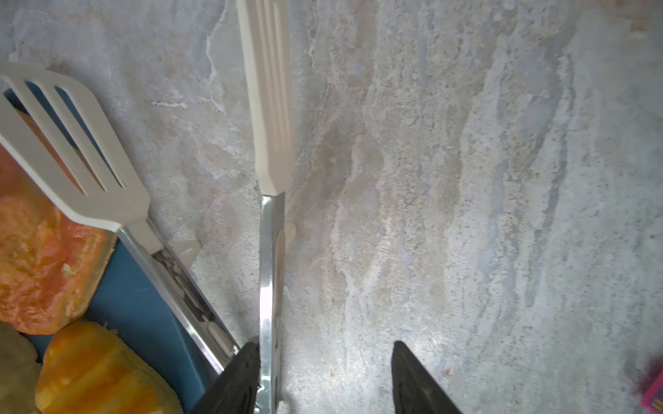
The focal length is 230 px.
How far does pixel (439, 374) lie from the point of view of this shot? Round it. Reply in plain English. 0.15 m, roughly.
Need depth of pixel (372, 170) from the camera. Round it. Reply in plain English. The depth is 0.14 m.
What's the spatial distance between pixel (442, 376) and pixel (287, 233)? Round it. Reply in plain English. Just about 0.13 m.
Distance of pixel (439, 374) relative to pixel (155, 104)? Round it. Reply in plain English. Close to 0.26 m.
